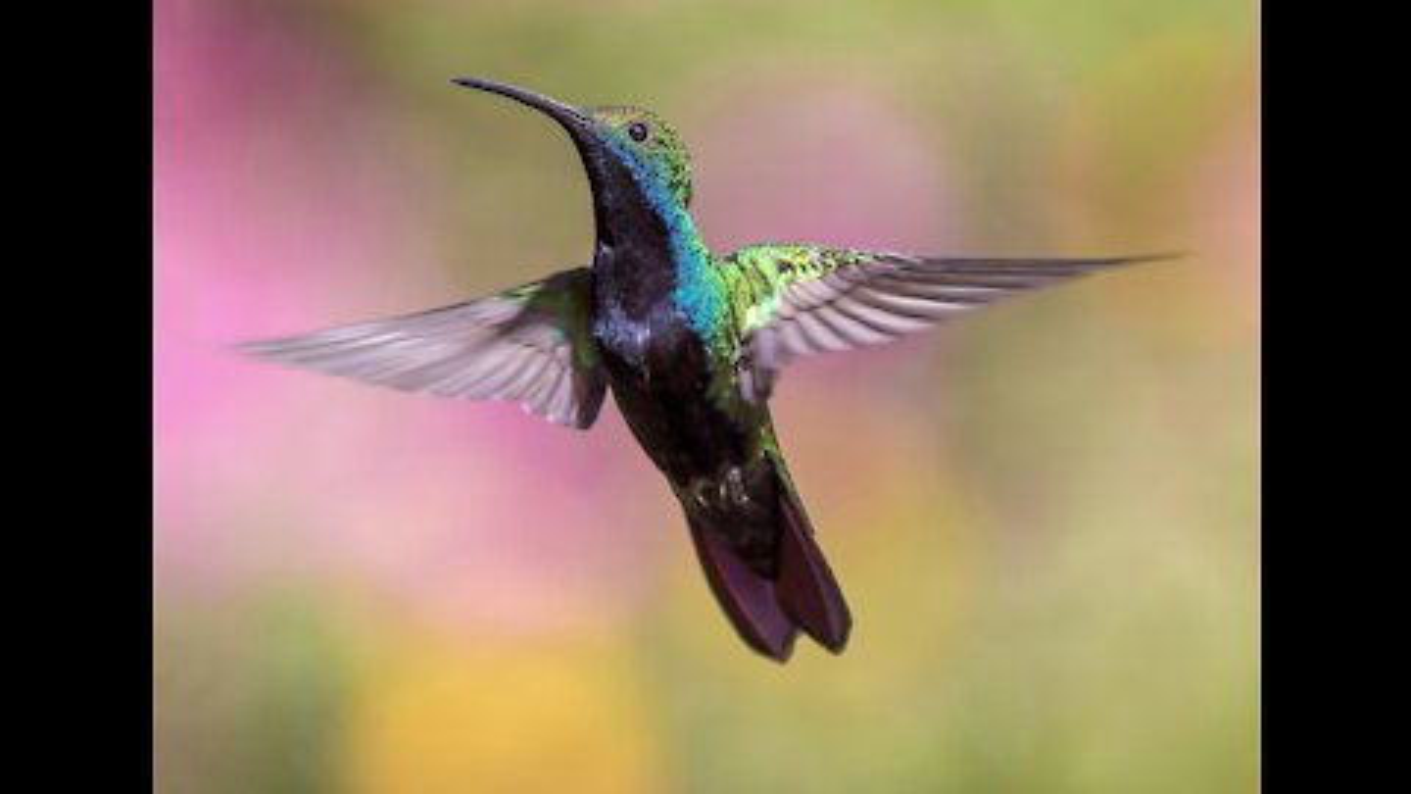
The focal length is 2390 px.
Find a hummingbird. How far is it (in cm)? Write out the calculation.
Position in the image: (683, 351)
Edges: (251, 342), (1124, 263)
Span in the image = √((1124 - 251)² + (342 - 263)²) = 877 px
Physical span ≈ 14.5 cm
Distance = focal length × physical span / span in the image = 2390 × 14.5 / 877 = 39.5 cm
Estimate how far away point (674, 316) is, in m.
0.386
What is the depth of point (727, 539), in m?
0.426
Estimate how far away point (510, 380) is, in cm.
41.4
